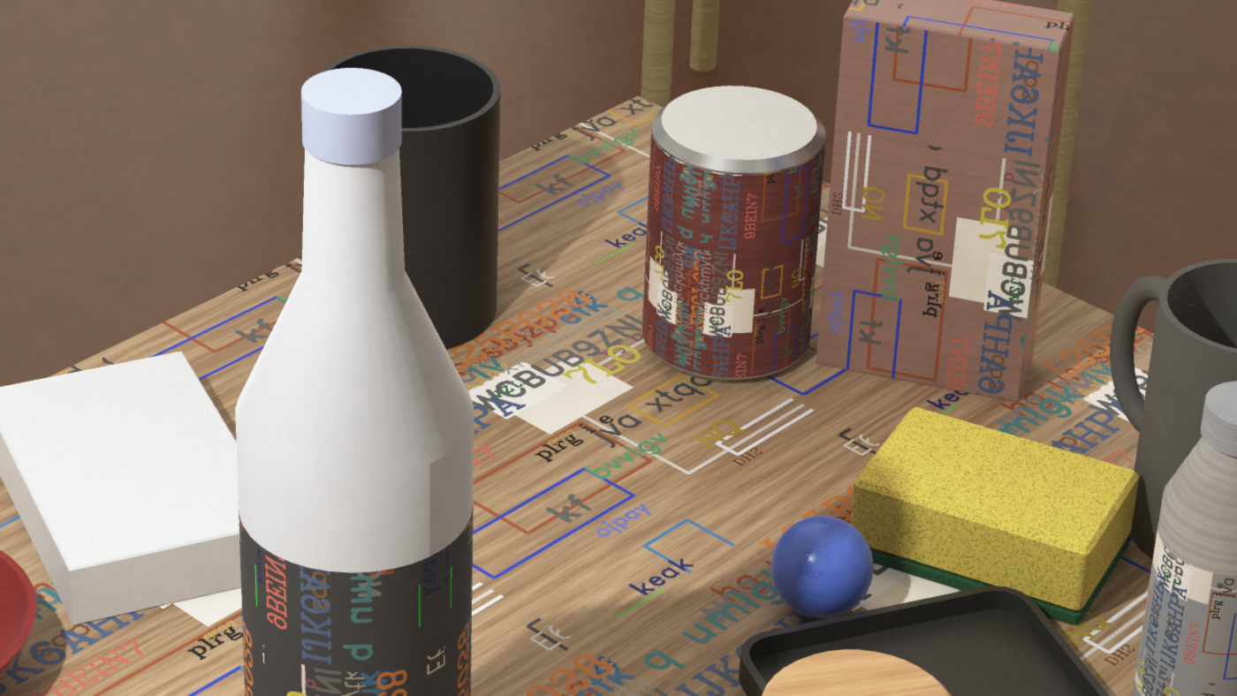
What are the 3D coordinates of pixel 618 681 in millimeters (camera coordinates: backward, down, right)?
(-1211, 126, 0)

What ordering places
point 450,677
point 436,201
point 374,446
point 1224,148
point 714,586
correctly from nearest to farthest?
point 374,446 → point 450,677 → point 714,586 → point 436,201 → point 1224,148

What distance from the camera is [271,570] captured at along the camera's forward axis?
3.353ft

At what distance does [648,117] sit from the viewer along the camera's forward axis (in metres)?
1.592

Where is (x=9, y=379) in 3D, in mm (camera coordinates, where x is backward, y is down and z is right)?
(-2865, 28, -544)

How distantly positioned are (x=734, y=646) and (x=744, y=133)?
23.7 cm

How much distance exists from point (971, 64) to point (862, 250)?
0.103 meters

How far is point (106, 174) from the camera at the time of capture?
3.185 metres

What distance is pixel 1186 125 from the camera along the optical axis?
3351 millimetres

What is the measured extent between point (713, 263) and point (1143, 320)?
67.91 inches

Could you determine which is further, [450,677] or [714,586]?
[714,586]

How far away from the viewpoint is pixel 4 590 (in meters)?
1.207

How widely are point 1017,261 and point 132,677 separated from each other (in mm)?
411

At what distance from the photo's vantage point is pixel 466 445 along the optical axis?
3.335 feet

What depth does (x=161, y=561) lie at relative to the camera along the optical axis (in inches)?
48.39

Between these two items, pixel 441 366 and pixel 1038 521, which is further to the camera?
pixel 1038 521

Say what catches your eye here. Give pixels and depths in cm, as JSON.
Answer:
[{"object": "ball", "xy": [822, 567], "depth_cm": 122.3}, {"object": "can", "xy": [732, 232], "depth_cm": 134.5}]

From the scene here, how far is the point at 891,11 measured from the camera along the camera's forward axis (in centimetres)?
131.7
